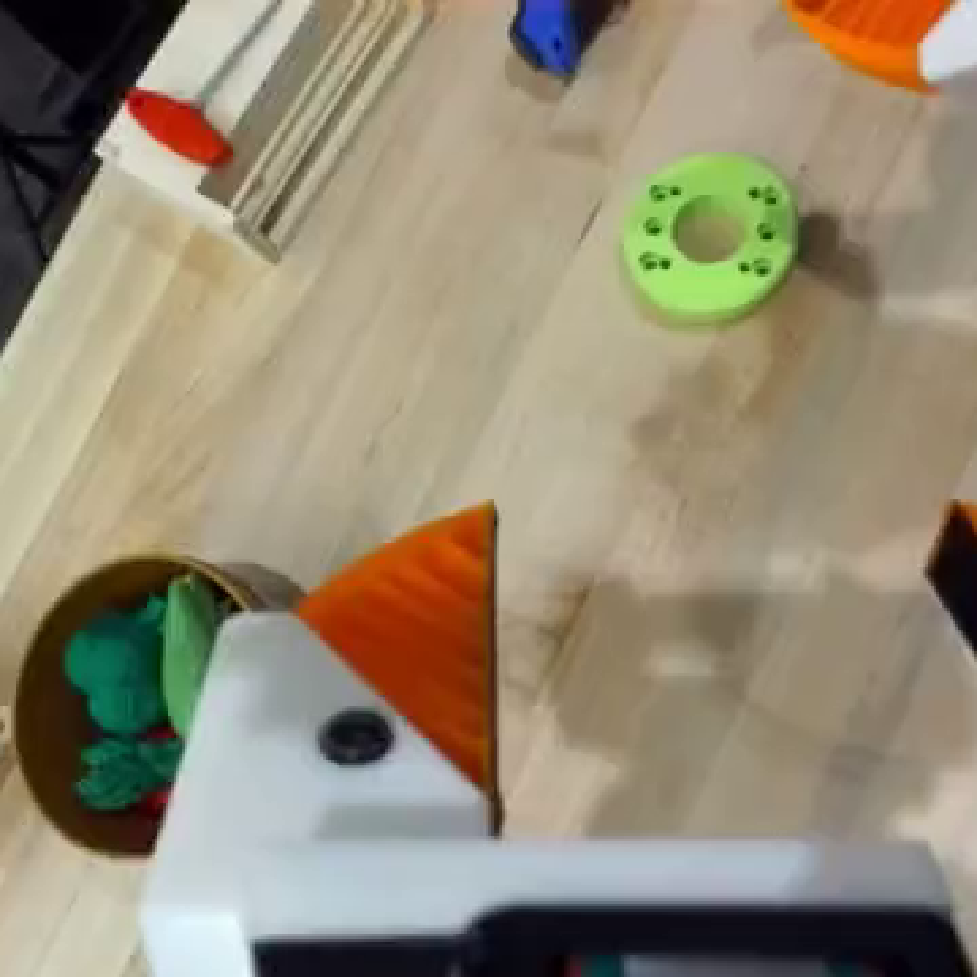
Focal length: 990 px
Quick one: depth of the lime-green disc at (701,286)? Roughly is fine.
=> Depth: 20 in.
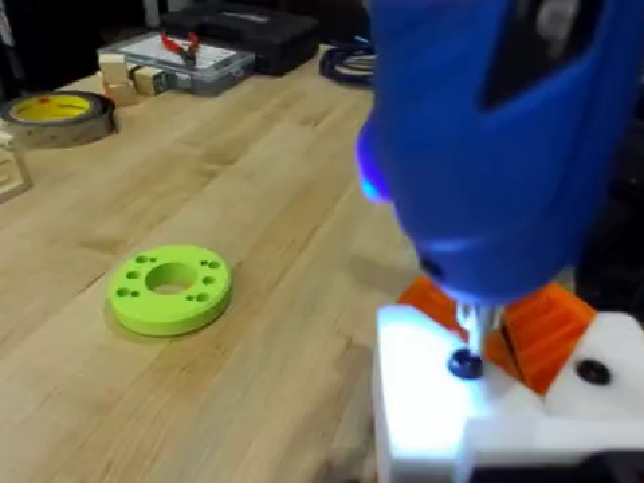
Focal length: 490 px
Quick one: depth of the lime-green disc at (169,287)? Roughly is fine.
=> Depth: 15 in.
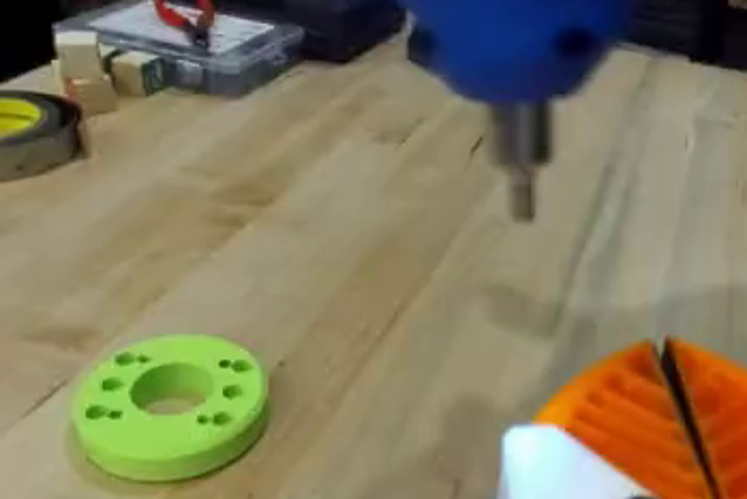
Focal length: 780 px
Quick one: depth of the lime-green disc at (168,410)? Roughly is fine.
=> Depth: 15 in.
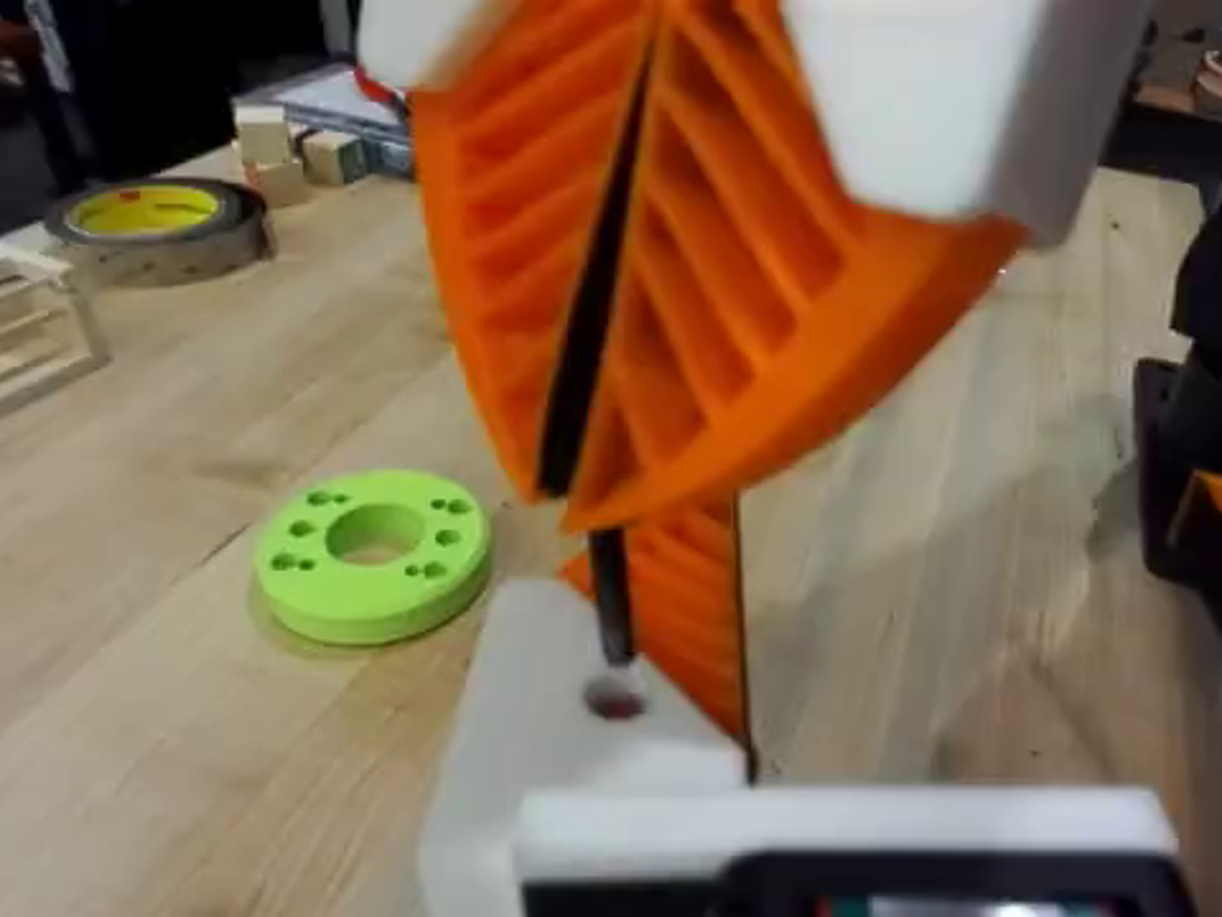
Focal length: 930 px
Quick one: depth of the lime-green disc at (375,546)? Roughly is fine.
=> Depth: 15 in.
